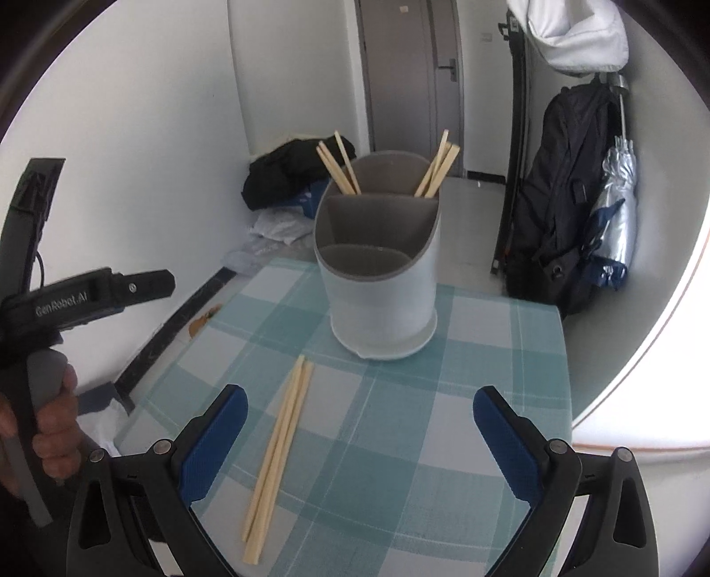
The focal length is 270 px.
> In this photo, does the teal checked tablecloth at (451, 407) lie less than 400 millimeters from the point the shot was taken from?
Yes
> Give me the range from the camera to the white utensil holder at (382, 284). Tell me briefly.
The white utensil holder at (382, 284) sits about 205 millimeters away.
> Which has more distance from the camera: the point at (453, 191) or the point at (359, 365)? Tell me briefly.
The point at (453, 191).
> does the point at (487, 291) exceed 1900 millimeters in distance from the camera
No
